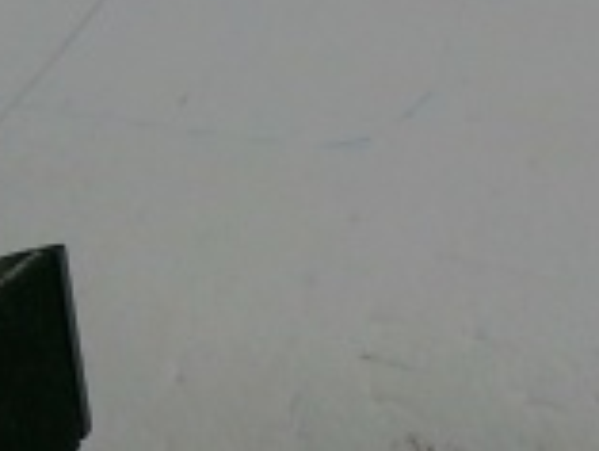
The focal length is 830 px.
Operator: Give me the range from the camera to the surface at 497,9. Measure in inches. Roughly is fine.
Robot: about 11 inches
Operator: Figure out the depth difference between the surface at 108,17 and the closer surface at 127,361
Measure in inches. Roughly is fine.
Robot: about 4 inches
Operator: What's the distance to the surface at 551,223 from the camera position? Measure in inches. Roughly is fine.
Robot: about 8 inches
